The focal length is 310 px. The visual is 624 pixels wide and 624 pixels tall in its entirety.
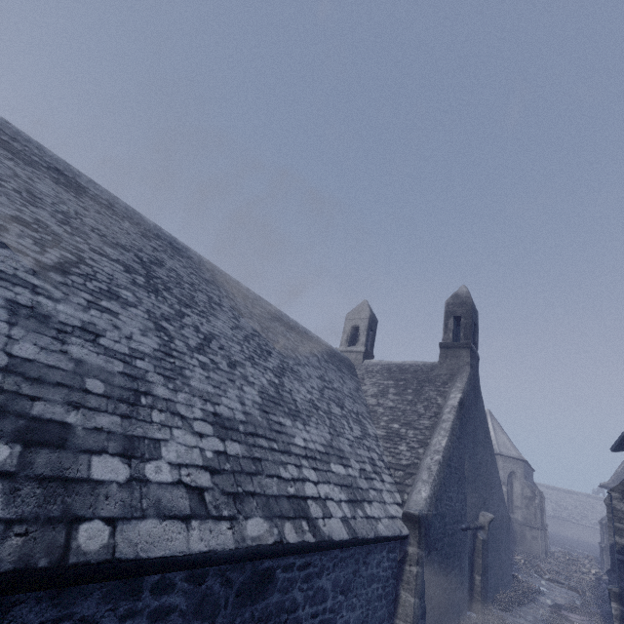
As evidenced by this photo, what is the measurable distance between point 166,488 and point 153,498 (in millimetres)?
190

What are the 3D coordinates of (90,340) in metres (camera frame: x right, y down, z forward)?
(-2.83, 0.37, 3.99)

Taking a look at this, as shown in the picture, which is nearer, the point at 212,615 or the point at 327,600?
the point at 212,615

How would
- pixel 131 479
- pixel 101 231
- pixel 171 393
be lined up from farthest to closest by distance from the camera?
pixel 101 231
pixel 171 393
pixel 131 479

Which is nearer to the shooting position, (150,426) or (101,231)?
(150,426)

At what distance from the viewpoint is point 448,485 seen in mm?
8805

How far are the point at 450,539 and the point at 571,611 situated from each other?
1100 cm

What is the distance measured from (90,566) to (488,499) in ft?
52.2

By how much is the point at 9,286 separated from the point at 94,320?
0.94m

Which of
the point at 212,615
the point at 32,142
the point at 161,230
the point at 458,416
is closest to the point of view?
the point at 212,615

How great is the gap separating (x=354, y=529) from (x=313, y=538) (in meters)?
1.28

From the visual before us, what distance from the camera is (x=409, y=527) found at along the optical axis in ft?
22.5

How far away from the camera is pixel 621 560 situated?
995 centimetres

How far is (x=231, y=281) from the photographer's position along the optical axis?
11578mm

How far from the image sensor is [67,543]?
231 centimetres

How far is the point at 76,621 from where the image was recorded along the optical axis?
2.40 metres

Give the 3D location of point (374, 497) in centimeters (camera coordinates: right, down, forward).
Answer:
(139, 409, 688)

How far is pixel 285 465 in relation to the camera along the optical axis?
5203 millimetres

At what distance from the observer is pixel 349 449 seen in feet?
25.6

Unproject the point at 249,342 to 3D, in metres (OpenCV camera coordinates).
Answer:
(-1.62, 0.79, 8.05)

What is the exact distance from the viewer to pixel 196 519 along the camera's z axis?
3256 millimetres

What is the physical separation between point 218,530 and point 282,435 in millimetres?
2546

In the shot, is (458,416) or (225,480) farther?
(458,416)
